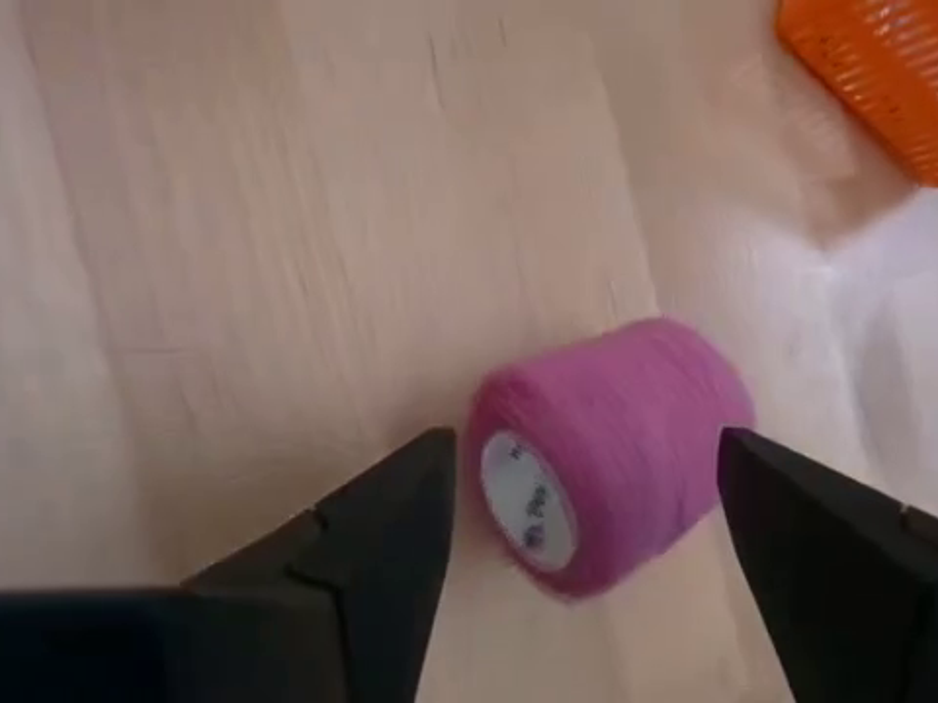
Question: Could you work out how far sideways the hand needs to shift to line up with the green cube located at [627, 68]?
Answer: I can't answer that: there isn't a green cube in the photo.

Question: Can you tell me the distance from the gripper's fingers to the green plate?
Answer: I can't find the green plate in this picture.

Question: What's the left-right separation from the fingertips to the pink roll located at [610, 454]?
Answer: Right: 3mm.

